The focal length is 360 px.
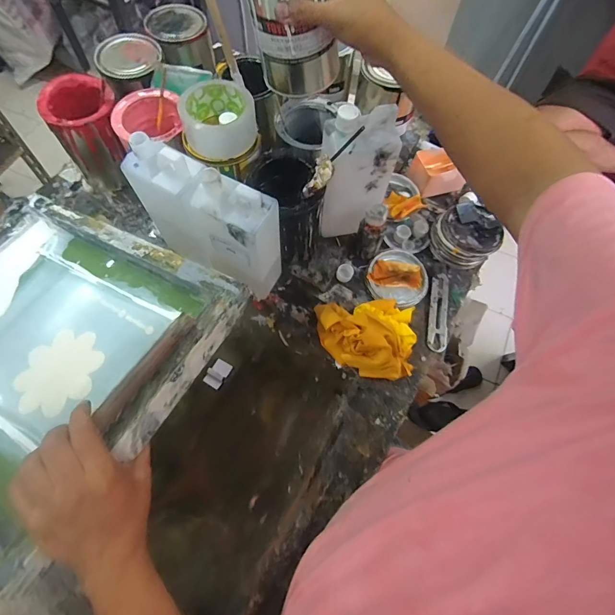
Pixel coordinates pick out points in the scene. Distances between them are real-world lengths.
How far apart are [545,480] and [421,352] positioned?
0.369 meters

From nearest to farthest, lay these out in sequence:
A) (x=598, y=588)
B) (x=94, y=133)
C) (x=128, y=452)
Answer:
(x=598, y=588) → (x=128, y=452) → (x=94, y=133)

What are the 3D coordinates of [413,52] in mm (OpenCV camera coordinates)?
(109, -263, 374)

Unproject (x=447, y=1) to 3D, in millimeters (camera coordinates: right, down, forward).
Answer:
(585, -1278, 1514)

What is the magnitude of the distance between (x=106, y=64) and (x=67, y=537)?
654 mm

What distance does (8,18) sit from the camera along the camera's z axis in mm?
1658

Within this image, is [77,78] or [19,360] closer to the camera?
[19,360]

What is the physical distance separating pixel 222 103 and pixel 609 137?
1.344 meters

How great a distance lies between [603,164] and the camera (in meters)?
1.281

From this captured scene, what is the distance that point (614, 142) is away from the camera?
121.6cm

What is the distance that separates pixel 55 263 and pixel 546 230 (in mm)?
637

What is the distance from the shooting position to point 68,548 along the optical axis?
30.7 cm

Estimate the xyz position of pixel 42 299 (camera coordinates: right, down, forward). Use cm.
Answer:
(-38.1, -1.1, 52.2)

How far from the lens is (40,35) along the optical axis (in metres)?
1.763

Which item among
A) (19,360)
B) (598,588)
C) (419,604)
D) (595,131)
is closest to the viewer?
(598,588)

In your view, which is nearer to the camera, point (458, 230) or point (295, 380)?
point (295, 380)

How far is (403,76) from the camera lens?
0.389 meters

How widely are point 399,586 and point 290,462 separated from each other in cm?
26.3

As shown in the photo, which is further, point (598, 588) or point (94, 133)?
point (94, 133)

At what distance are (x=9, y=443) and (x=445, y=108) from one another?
60.1cm

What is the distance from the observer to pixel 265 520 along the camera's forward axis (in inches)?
18.56

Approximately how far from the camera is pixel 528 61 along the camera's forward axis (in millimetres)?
1439

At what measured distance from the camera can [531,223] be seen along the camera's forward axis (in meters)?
0.316
